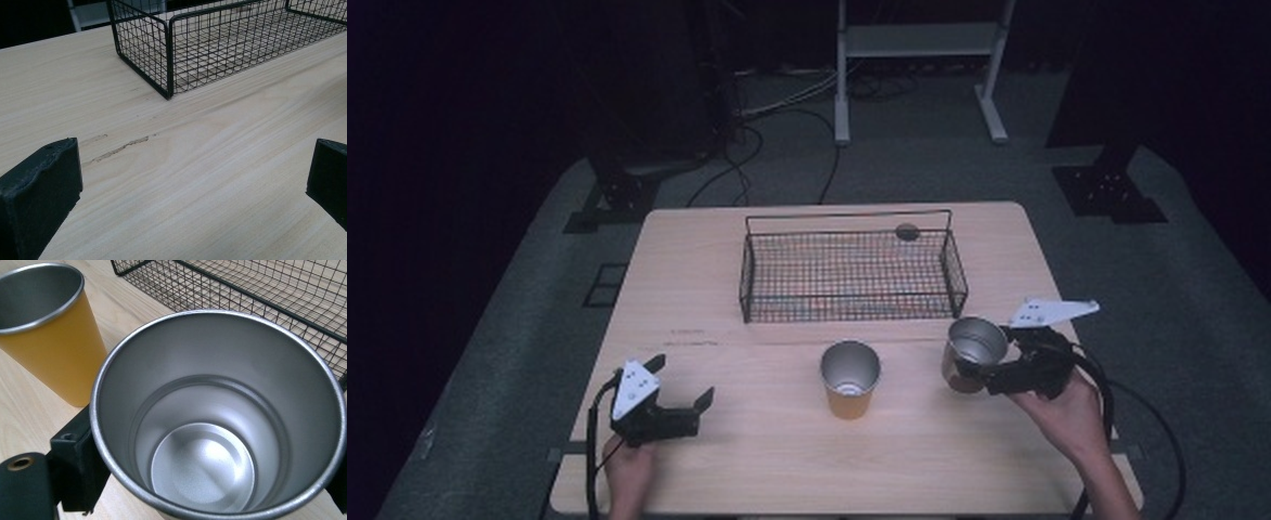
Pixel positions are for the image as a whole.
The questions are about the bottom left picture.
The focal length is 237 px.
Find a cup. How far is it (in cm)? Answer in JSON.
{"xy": [216, 417], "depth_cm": 12.5}
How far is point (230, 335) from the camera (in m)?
0.094
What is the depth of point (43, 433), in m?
0.230
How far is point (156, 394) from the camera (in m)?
0.105
